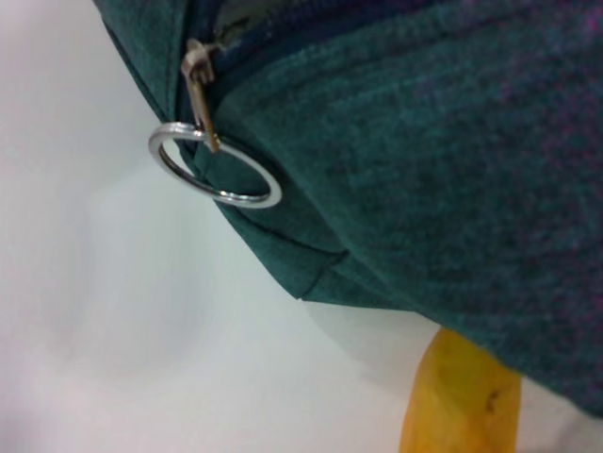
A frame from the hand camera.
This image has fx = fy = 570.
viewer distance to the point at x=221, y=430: 21.6 cm
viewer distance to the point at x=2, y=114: 24.8 cm
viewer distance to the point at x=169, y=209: 23.6 cm
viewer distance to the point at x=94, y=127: 24.5 cm
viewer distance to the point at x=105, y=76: 24.8 cm
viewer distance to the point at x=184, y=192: 23.6 cm
